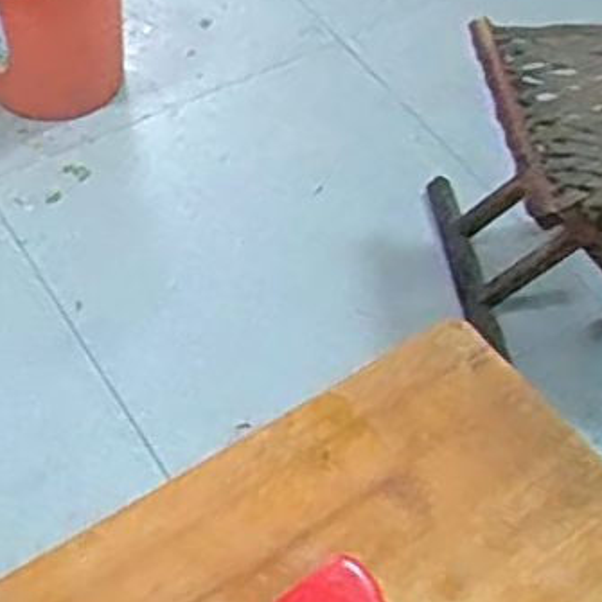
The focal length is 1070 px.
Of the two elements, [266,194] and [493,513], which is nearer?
[493,513]

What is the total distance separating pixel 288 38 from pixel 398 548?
134.4cm

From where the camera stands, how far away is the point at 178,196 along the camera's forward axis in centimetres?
142.3

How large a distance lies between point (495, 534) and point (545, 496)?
2.3cm

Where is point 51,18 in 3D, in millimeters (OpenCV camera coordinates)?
(-336, -380, 1429)

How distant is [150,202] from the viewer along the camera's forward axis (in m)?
1.406

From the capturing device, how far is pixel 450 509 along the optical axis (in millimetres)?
350

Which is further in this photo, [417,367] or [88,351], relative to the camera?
[88,351]

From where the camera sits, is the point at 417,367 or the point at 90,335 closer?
the point at 417,367

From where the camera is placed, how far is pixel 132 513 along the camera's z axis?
0.346 metres

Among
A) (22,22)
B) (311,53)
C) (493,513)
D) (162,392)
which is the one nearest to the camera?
(493,513)

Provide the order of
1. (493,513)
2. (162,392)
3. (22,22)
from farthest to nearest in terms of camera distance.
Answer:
(22,22) > (162,392) > (493,513)

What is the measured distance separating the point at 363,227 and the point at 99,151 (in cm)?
36.7

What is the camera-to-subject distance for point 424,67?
160.1 cm

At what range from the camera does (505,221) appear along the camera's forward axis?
4.450ft

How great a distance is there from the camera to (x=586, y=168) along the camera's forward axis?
1.117 m

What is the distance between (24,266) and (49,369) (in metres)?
0.152

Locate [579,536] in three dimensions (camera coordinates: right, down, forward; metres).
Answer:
(0.089, 0.075, 0.347)

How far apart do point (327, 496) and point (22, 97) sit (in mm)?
1230

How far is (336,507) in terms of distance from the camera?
13.77 inches

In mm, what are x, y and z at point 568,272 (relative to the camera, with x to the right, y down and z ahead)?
(327, -35, 1322)

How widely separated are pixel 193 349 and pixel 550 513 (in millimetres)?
960

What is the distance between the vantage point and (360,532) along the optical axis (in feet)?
1.131
